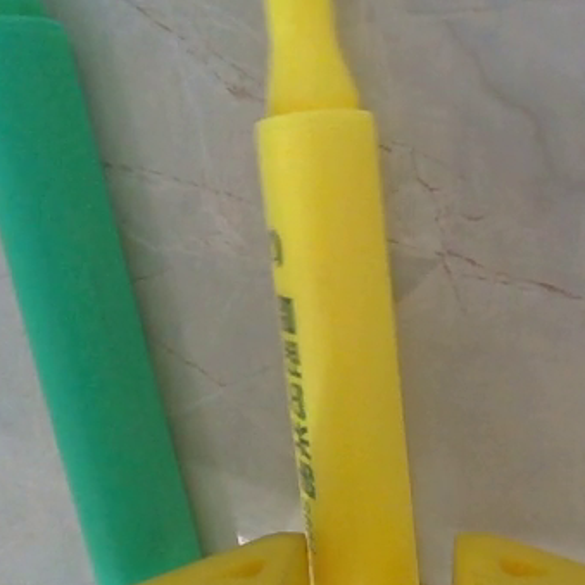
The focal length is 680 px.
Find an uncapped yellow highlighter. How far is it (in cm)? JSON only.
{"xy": [337, 364], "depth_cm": 8.4}
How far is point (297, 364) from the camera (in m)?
0.086
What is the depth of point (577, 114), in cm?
8.7
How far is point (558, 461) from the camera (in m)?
0.096
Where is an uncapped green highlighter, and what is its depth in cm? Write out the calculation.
Pixel: (66, 294)
Endpoints: (5, 249), (115, 220)
Span in the image = sqrt((115 - 5)^2 + (249 - 220)^2) = 114 px
Physical span: about 1.5 cm
Depth = focal length * physical span / span in the image = 680 * 1.5 / 114 = 8.9 cm
